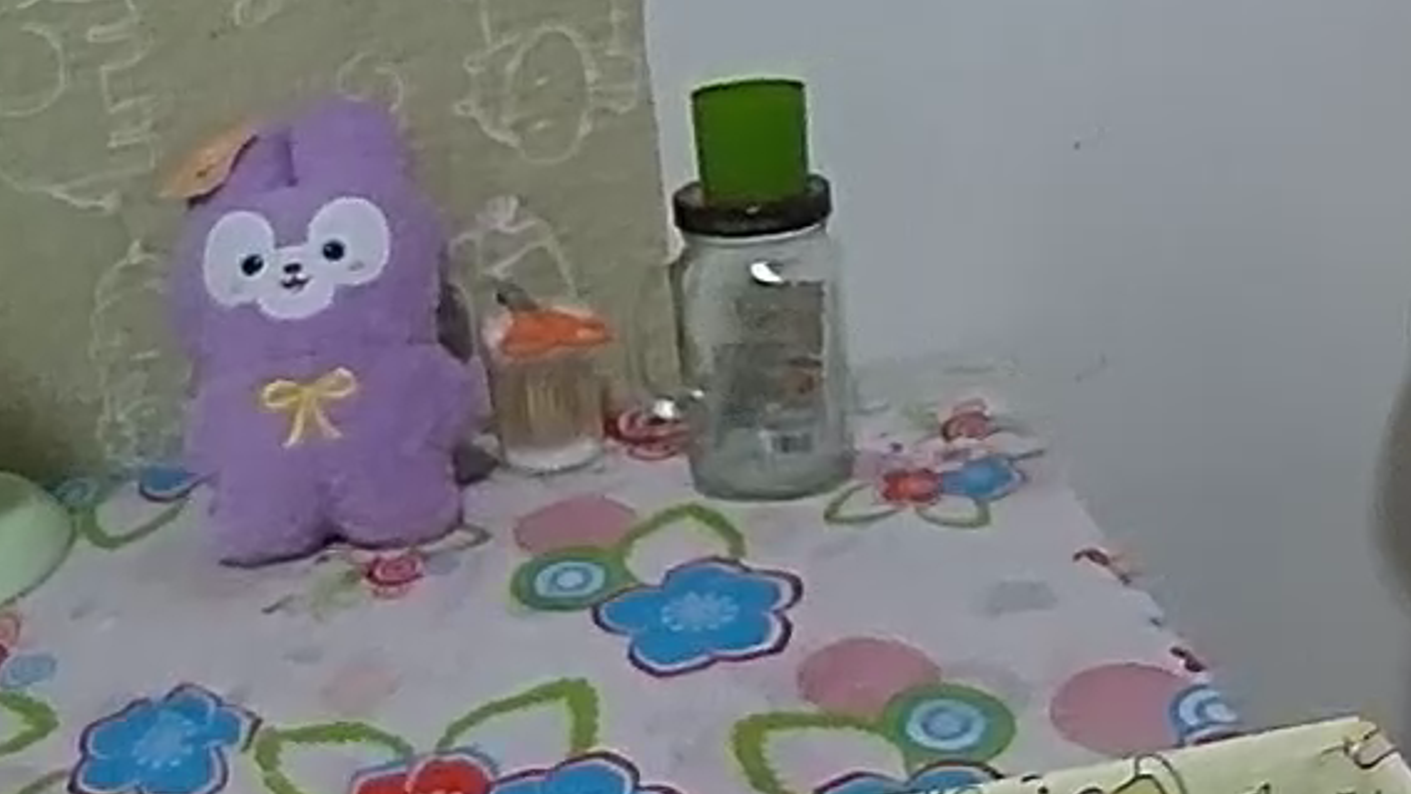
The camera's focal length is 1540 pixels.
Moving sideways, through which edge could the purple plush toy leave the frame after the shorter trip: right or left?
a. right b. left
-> b
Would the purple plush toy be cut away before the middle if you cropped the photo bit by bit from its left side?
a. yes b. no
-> a
